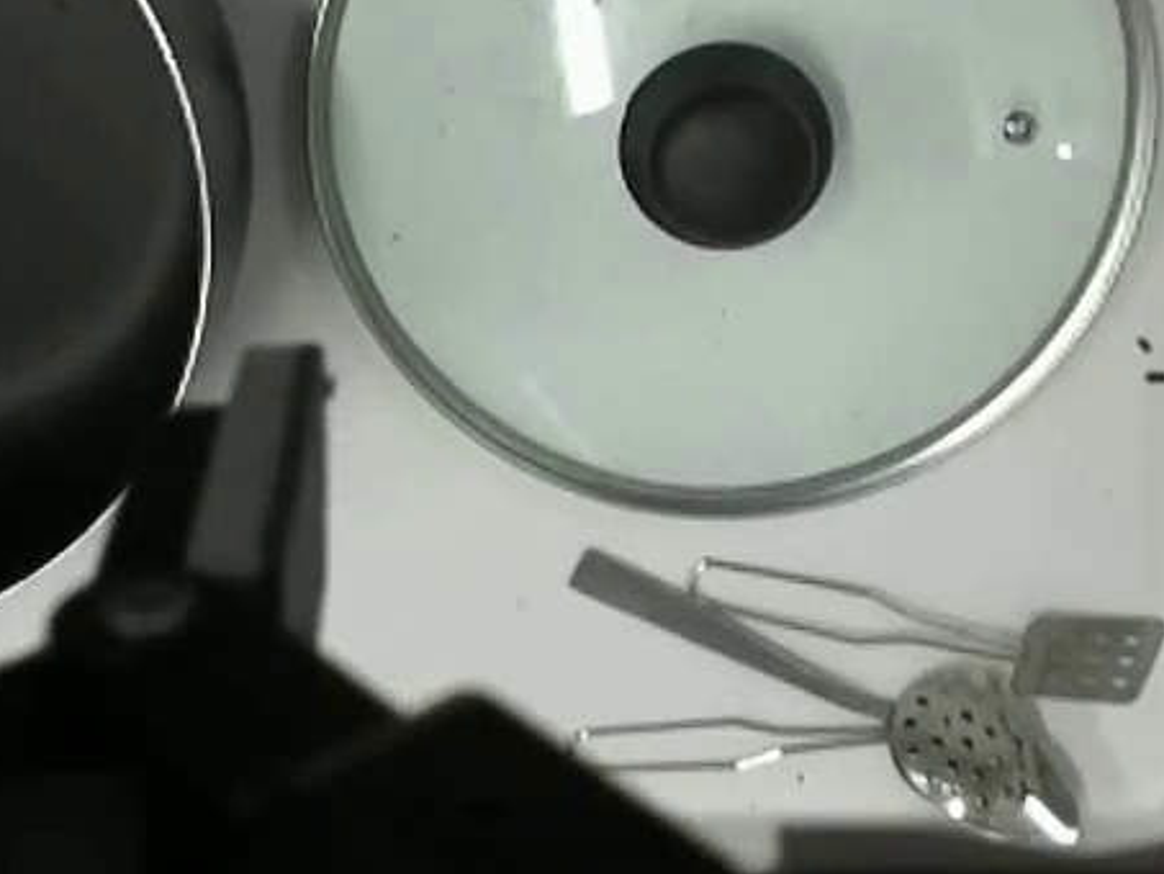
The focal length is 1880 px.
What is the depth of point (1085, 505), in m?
0.580
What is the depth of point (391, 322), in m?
0.585
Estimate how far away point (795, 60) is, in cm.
55.3
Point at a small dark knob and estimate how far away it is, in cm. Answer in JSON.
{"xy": [720, 114], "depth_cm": 50.4}
